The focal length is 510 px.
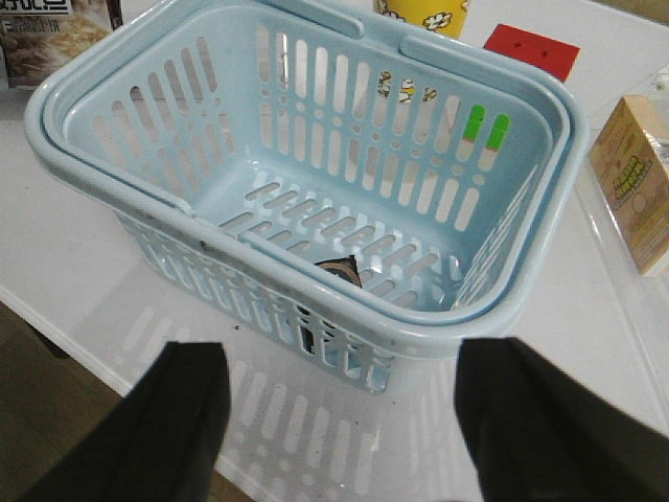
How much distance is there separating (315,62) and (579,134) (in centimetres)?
21.0

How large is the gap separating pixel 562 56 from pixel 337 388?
1.298ft

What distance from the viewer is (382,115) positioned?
17.36 inches

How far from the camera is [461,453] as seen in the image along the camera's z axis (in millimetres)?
383

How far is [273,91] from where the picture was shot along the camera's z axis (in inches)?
18.37

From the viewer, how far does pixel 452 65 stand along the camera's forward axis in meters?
0.37

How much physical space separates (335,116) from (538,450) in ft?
1.30

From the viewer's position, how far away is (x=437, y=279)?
0.46 m

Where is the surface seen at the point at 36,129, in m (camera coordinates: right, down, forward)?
(-0.172, -0.064, 0.303)

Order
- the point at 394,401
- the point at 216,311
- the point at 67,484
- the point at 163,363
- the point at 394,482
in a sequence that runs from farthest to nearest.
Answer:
1. the point at 216,311
2. the point at 394,401
3. the point at 394,482
4. the point at 163,363
5. the point at 67,484

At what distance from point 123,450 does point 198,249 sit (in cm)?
20.0

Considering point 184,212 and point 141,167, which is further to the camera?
point 141,167

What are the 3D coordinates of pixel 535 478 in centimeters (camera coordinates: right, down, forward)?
(2.9, 3.4, 7.4)

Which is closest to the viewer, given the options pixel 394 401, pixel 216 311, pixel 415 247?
pixel 394 401

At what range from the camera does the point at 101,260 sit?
47.1 centimetres

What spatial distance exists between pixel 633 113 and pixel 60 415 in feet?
4.13

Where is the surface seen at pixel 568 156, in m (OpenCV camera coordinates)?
(0.140, -0.049, 0.307)

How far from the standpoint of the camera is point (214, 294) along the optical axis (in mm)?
404

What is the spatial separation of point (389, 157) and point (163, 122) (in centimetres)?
19.1

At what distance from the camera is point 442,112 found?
39.1 centimetres

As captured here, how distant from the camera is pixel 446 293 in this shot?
453 millimetres

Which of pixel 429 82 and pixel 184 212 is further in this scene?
pixel 429 82

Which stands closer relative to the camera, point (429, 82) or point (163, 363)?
point (163, 363)
